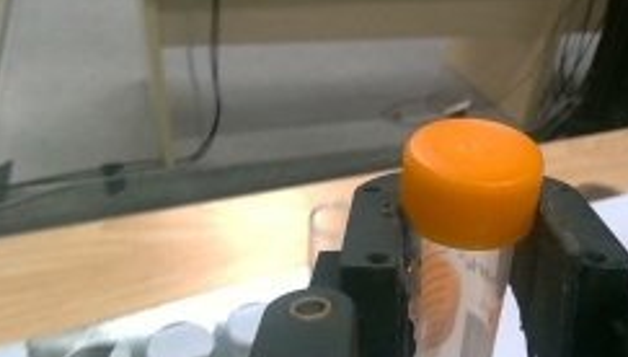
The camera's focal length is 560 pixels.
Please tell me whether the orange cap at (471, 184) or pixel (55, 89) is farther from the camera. Pixel (55, 89).
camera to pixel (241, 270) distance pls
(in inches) ~13.0 inches.
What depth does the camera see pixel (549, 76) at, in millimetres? ~1768 millimetres.
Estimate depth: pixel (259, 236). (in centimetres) ~35.5 centimetres.
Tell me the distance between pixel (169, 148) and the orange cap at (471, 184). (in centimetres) ~157.8 centimetres.
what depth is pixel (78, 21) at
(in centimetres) ~243.1 centimetres.
